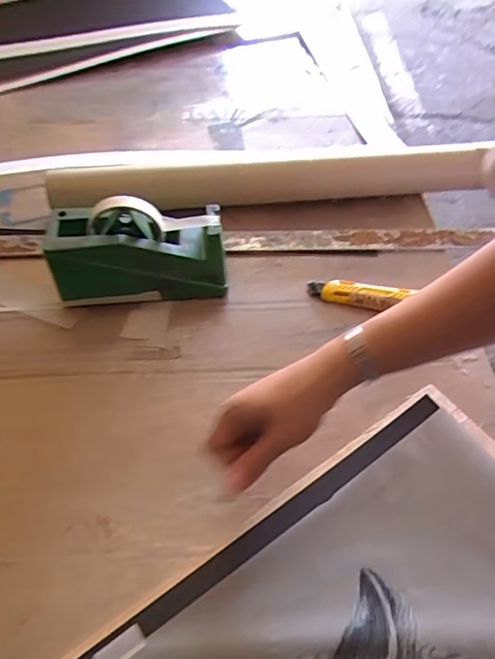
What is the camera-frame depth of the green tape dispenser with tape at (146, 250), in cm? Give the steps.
Edges: (43, 254), (223, 243)
Actual size across the view ≈ 21.1 cm
Apparent size = √((223 − 43)² + (254 − 243)²) = 180 px
Focal length ≈ 510 px
Depth = focal length × actual size / apparent size = 510 × 21.1 / 180 = 59.8 cm
